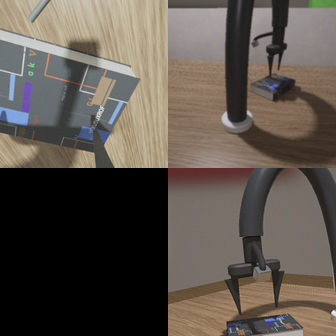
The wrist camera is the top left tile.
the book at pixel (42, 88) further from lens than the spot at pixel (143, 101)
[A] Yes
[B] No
[B]
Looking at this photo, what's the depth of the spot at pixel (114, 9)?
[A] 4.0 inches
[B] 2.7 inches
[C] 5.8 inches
[C]
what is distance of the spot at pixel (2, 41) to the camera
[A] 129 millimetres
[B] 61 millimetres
[A]
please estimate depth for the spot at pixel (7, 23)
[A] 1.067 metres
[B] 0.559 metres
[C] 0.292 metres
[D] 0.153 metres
[D]
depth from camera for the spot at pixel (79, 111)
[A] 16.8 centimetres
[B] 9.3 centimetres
[A]
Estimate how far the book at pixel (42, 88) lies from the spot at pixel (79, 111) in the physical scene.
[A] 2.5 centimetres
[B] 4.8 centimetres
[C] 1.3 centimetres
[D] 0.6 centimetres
[B]
